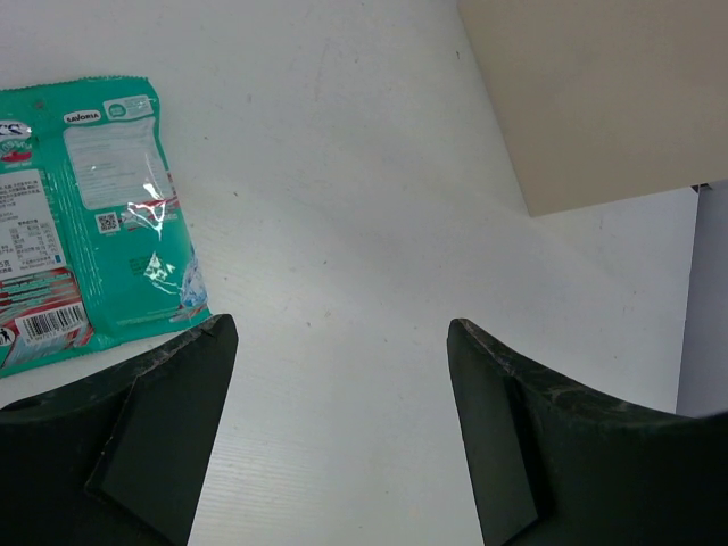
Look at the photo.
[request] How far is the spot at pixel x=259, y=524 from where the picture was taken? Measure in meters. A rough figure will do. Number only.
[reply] 0.35
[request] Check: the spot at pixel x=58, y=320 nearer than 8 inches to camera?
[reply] no
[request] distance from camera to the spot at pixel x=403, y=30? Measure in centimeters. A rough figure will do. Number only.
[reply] 46
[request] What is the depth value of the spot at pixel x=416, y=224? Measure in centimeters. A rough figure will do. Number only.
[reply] 45
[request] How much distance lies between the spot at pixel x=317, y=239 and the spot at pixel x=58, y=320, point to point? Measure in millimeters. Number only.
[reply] 200
